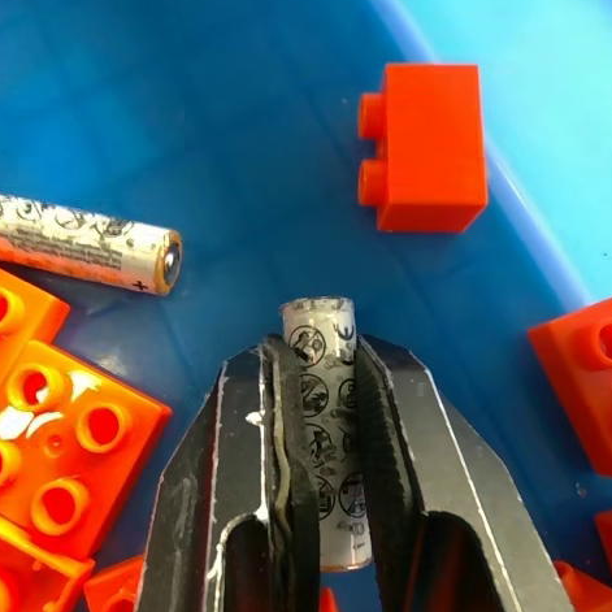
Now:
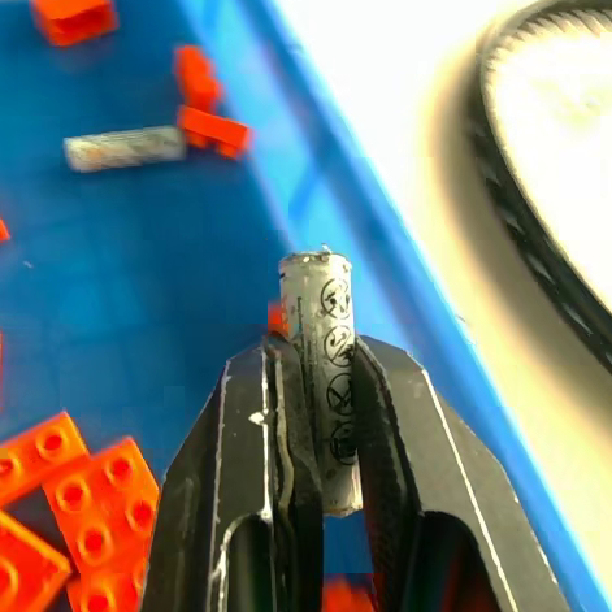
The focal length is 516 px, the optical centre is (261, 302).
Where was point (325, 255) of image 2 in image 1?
moved
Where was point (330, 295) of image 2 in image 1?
moved
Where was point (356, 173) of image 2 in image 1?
out of view
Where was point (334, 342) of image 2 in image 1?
moved
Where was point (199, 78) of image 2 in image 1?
out of view
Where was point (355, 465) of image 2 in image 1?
on the gripper
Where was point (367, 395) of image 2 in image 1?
on the gripper
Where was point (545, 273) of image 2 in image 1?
out of view
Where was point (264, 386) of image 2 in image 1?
on the gripper
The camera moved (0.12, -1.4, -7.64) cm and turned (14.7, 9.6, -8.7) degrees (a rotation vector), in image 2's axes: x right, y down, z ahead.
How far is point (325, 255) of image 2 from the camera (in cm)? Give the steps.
In image 1: it moved, so can't triangulate
Depth by eye ≈ 9.3 cm
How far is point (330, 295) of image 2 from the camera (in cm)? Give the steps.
In image 1: it moved, so can't triangulate
Depth by eye ≈ 9.2 cm
